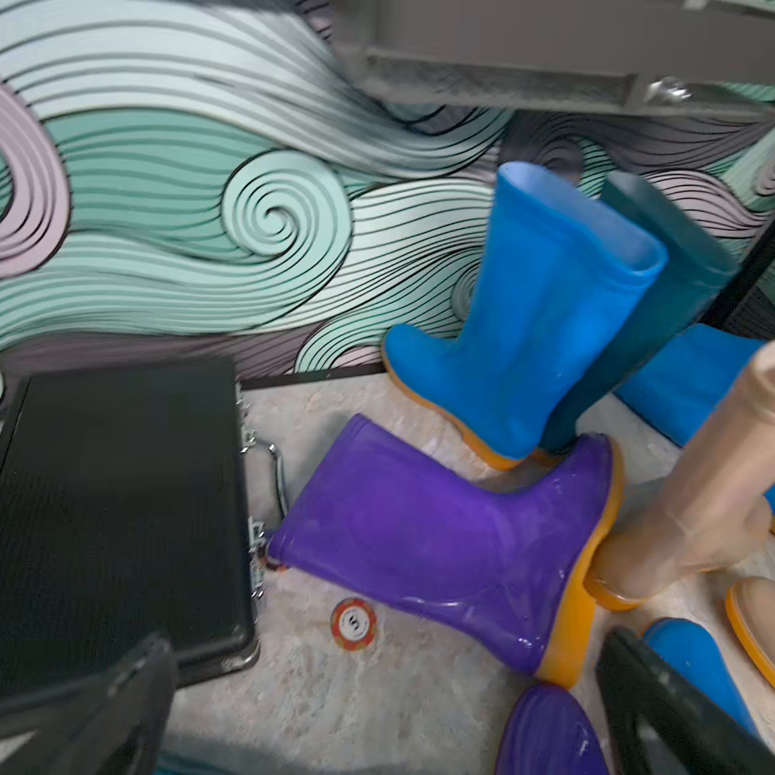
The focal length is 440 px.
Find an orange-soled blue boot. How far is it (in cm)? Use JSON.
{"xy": [574, 262], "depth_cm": 32.9}
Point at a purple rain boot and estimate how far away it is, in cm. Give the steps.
Pixel: (471, 558)
Edge pixels: (330, 449), (587, 565)
Apparent size = √((587 - 330)² + (565 - 449)²) = 282 px
Real size ≈ 25.8 cm
Depth = focal length · real size / apparent size = 440 · 25.8 / 282 = 40.3 cm
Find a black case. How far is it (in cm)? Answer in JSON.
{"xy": [105, 550], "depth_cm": 33.6}
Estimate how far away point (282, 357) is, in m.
0.575
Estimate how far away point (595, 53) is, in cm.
28.2
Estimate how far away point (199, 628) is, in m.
0.310
